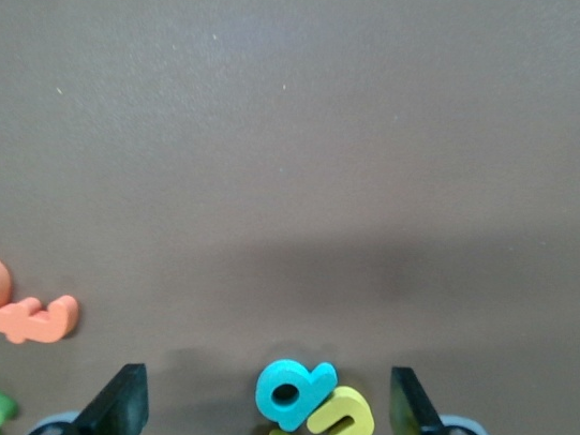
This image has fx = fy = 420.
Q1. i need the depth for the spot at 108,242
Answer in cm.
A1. 16.8 cm.

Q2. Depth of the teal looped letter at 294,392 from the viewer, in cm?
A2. 16.8 cm.

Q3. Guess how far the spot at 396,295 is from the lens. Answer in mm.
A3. 167 mm.

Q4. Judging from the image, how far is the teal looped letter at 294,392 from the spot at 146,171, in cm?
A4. 10.7 cm.

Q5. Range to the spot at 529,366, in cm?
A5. 16.9 cm.

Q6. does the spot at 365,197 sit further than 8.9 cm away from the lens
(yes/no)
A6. Yes.

